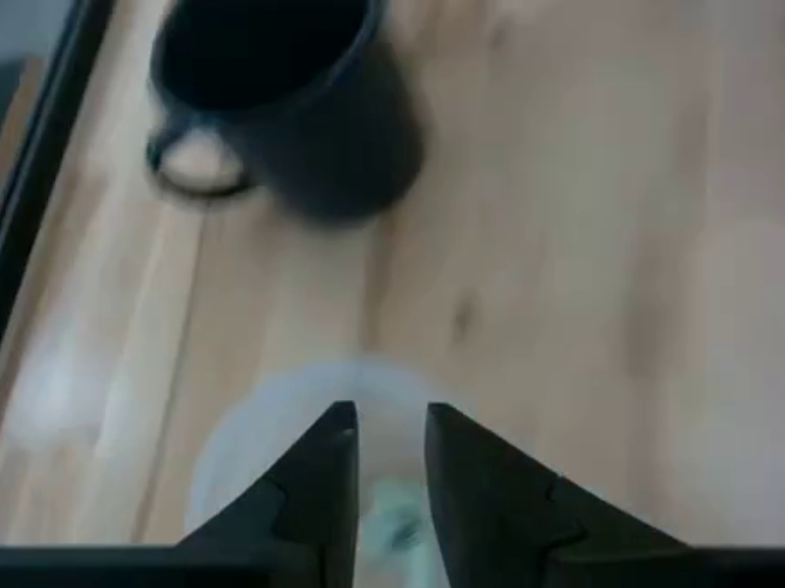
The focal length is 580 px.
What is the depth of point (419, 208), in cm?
26.8
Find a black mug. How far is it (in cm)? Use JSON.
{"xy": [276, 74], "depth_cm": 26.9}
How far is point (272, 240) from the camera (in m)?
0.29
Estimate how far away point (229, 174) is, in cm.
31.9
